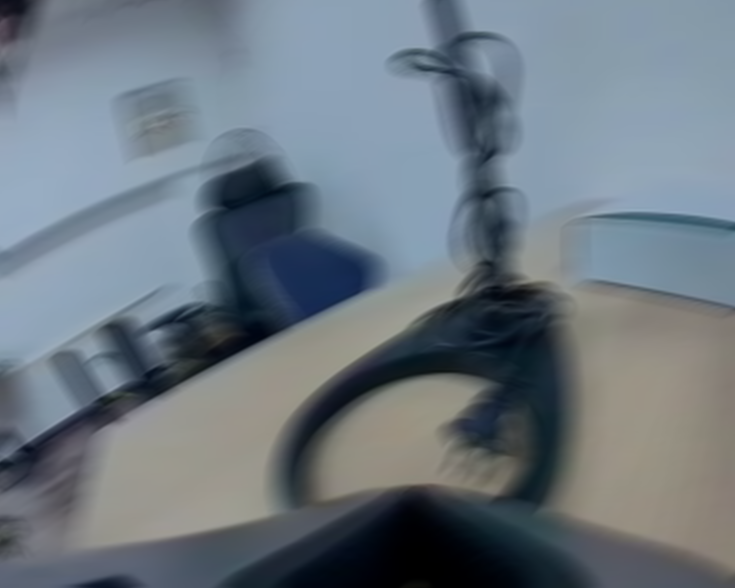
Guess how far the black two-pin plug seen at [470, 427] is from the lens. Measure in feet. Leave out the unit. 0.4
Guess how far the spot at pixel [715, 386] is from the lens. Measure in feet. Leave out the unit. 0.3
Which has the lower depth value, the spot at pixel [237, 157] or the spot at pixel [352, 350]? spot at pixel [352, 350]
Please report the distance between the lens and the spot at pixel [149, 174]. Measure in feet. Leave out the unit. 7.1
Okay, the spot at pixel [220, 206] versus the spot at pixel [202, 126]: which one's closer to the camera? spot at pixel [220, 206]
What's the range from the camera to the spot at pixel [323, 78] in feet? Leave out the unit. 4.7
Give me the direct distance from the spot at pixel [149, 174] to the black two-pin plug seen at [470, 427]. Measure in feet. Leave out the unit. 9.3
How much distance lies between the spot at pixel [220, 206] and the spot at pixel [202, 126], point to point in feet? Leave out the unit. 4.9
